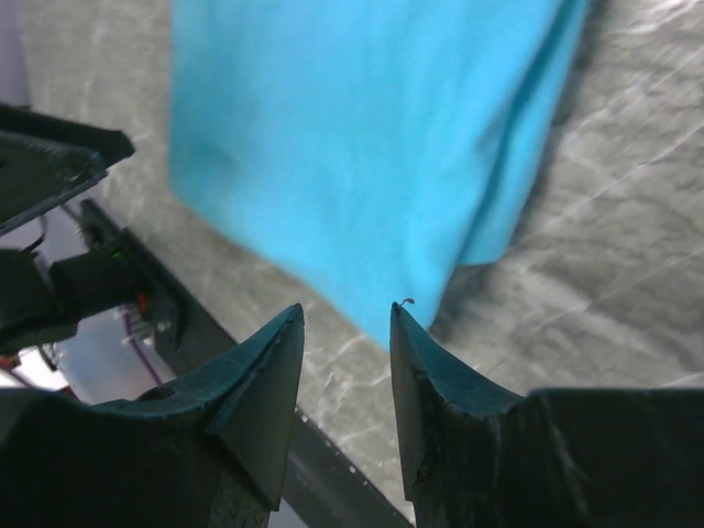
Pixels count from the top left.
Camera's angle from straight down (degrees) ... 45°
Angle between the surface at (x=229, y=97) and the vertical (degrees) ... 87°
